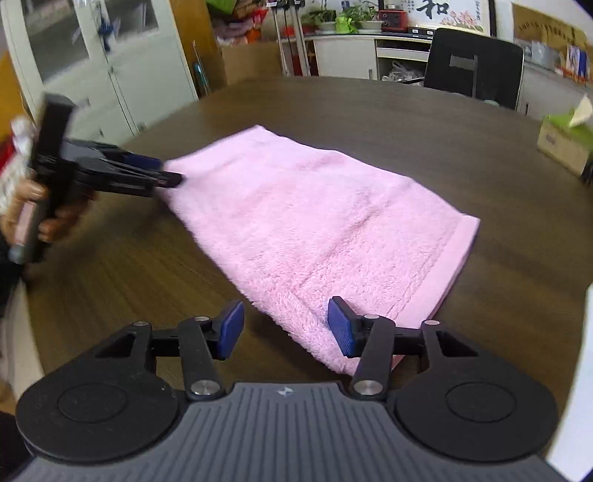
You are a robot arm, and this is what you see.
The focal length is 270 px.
I'd like to know how much farther the spot at (350, 147) is than the towel at (314, 214) from where the camera is. In centimeters, please.
9.5
Depth to the spot at (301, 379), please. In centimeters, please.
15.1
i need the depth for the spot at (406, 61)
In centimeters, please.
125.9
Along the viewing direction, how far away is the spot at (78, 216) (centimeters)?
24.2
